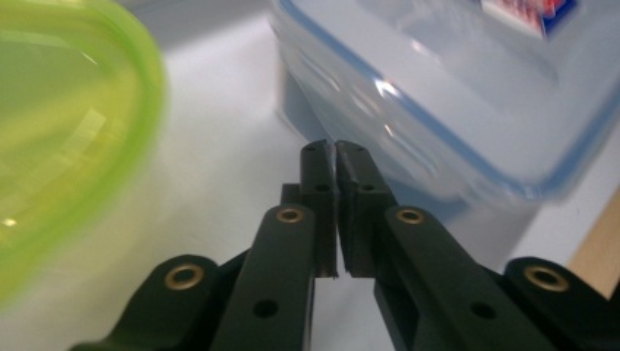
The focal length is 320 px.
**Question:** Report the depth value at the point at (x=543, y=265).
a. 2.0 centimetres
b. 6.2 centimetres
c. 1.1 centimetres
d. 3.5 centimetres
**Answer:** b. 6.2 centimetres

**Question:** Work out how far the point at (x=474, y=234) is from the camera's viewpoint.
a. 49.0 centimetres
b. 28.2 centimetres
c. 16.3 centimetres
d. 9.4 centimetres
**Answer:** c. 16.3 centimetres

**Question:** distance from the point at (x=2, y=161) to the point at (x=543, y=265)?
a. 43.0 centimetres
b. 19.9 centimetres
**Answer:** b. 19.9 centimetres

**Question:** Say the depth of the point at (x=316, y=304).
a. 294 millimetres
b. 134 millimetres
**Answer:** b. 134 millimetres

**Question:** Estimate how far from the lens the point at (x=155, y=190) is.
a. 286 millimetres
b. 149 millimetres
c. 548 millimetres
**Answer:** b. 149 millimetres

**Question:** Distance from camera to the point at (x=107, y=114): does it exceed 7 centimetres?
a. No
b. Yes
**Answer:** b. Yes

